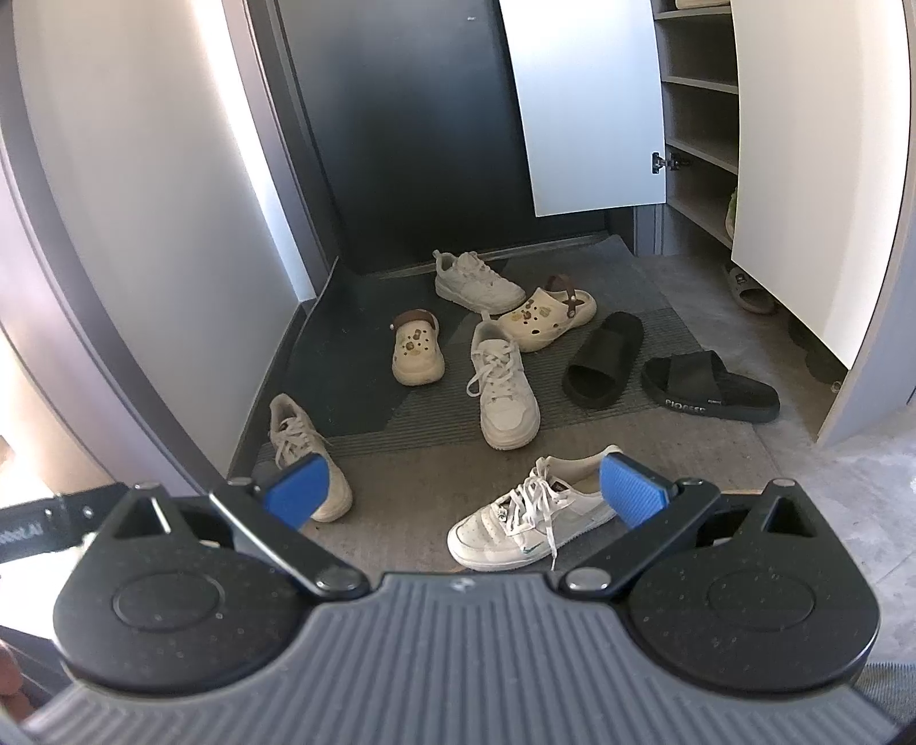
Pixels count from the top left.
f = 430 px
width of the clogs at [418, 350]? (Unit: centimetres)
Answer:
About 10.4 cm.
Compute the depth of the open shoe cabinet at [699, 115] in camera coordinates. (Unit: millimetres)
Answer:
It's roughly 887 mm from the lens.
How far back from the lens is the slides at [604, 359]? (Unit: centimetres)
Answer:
The slides at [604, 359] sits about 78.4 cm away.
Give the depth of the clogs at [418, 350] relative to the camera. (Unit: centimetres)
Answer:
Roughly 90.1 cm from the viewpoint.
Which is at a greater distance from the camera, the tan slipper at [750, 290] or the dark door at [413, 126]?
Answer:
The farther one is the dark door.
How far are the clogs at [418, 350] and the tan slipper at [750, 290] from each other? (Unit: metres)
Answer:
They're about 0.851 m apart.
